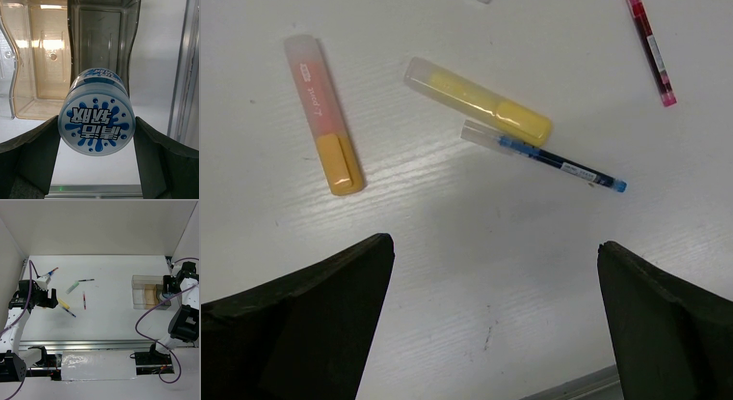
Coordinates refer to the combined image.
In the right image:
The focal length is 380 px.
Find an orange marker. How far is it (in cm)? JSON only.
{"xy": [324, 113], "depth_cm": 27.5}
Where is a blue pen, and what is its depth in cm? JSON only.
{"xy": [542, 158], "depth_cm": 30.2}
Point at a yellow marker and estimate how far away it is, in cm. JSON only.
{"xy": [477, 101], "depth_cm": 28.8}
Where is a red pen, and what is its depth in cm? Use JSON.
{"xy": [647, 36], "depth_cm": 30.4}
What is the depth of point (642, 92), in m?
0.313
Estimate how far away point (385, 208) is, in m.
0.297
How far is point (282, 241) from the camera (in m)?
0.290
